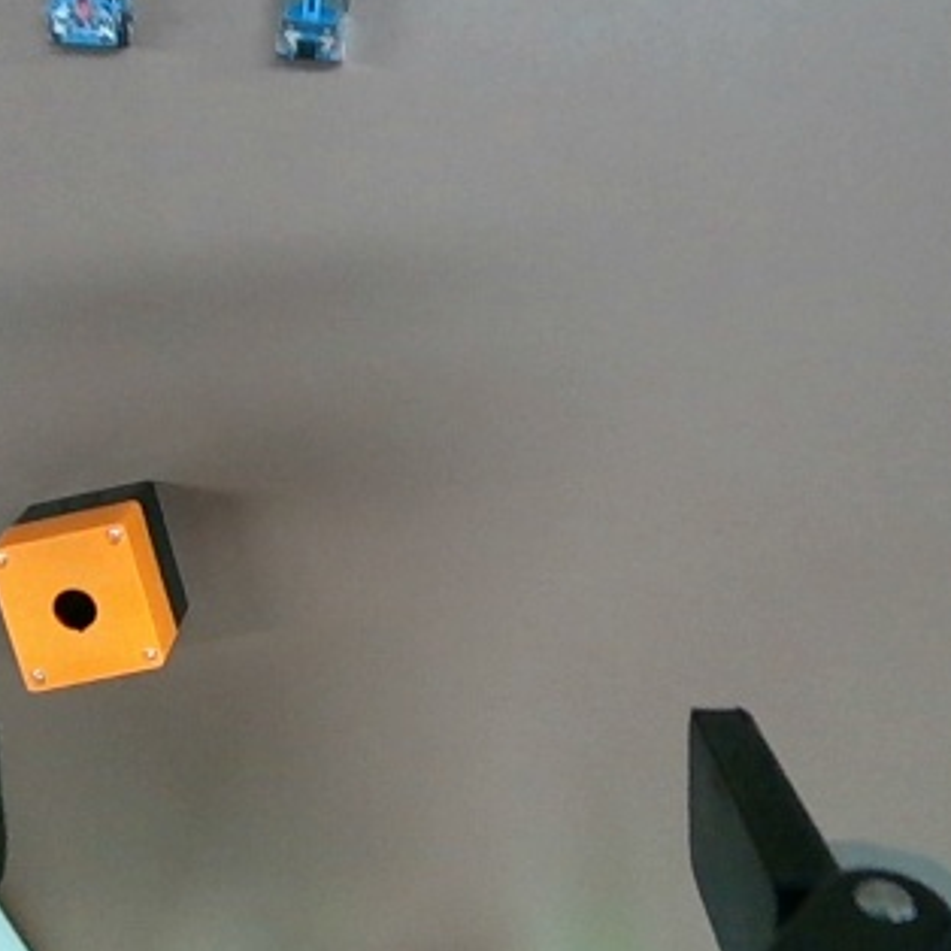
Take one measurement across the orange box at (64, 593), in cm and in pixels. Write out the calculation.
Real span ≈ 8.9 cm
Edges: (0, 610), (176, 566)
Span in the image = sqrt((176 - 0)^2 + (610 - 566)^2) = 181 px
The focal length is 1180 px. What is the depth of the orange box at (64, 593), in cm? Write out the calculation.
Depth = focal length * real span / span in the image = 1180 * 8.9 / 181 = 58.0 cm
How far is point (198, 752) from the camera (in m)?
0.662
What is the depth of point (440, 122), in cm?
58.9
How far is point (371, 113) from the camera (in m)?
0.589
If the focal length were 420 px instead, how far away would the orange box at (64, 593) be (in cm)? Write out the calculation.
Depth = focal length * real span / span in the image = 420 * 8.9 / 181 = 20.7 cm
